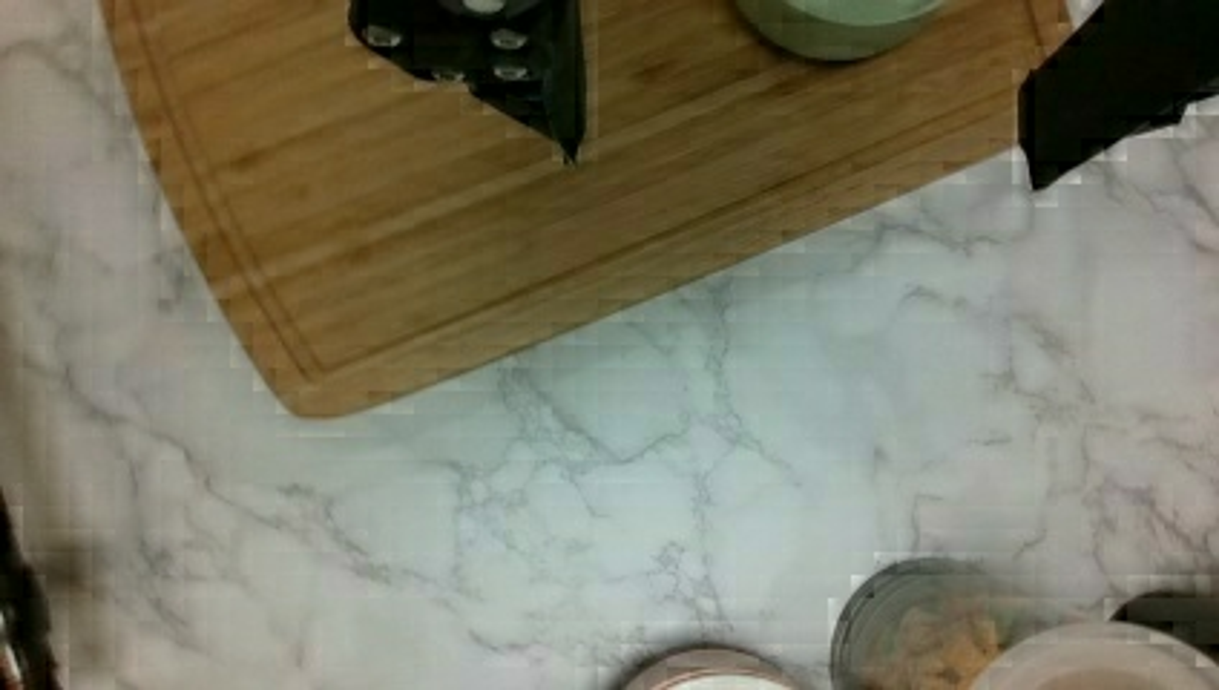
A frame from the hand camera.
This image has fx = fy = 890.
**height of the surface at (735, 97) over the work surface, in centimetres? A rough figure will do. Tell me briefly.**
Its height is 2 centimetres.

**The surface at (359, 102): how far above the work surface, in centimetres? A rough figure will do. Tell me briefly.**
It's 2 centimetres up.

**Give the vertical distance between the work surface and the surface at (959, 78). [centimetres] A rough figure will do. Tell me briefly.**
It's 2 centimetres up.

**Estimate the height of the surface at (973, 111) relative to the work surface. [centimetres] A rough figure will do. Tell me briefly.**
It's 2 centimetres up.

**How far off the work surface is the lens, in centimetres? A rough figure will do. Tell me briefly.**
The camera is at 41 centimetres.

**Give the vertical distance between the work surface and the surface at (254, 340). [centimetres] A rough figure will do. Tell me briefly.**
Its height is 2 centimetres.

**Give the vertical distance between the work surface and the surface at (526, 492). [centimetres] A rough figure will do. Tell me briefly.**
It's 0 centimetres up.

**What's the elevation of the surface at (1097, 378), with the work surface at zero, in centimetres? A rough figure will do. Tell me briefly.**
Its height is 0 centimetres.

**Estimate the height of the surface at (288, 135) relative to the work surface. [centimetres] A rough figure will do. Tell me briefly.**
Its height is 2 centimetres.

